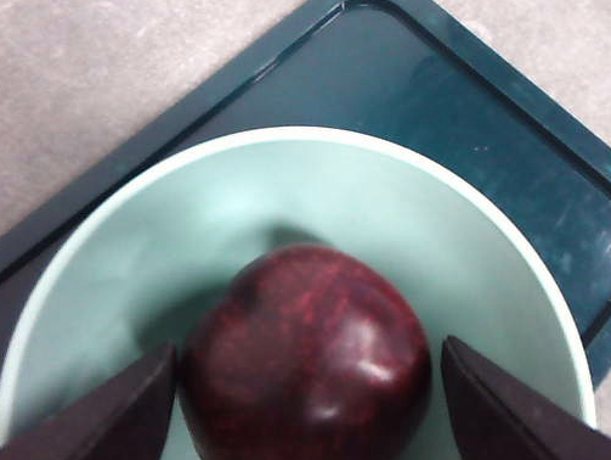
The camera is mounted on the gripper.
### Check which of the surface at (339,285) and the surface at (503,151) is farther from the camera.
The surface at (503,151)

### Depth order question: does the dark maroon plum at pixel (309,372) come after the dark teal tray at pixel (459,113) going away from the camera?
No

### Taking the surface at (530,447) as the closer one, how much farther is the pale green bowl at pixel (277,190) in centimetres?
About 6.8 cm

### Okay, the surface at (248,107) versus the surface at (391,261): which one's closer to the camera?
The surface at (391,261)

